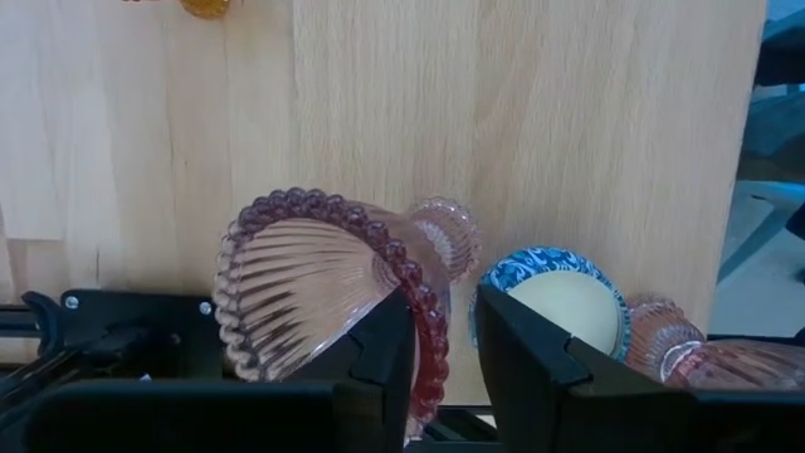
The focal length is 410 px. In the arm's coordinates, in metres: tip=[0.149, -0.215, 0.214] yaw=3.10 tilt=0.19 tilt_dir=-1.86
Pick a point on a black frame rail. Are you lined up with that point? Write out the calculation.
Black frame rail: pixel (126, 334)
Going straight down, the gripper lands at: (444, 301)
Gap right in the picture: about -0.215 m
Gap up in the picture: about -0.091 m
Picture right, in the arm's axes = (cos(yaw), sin(yaw)) = (cos(3.10), sin(3.10)) = (-0.999, 0.042)
Picture up, in the arm's axes = (-sin(yaw), cos(yaw)) = (-0.042, -0.999)
Move = gap right * picture right + gap up * picture up = -0.215 * (-0.999, 0.042) + (-0.091) * (-0.042, -0.999) = (0.219, 0.082) m
New position = tip + move = (0.149, -0.215) + (0.219, 0.082) = (0.368, -0.133) m
Length of the move = sqrt(0.219^2 + 0.082^2) = 0.234 m
Lined up (within 0.02 m)? 0.234 >= 0.02, so no
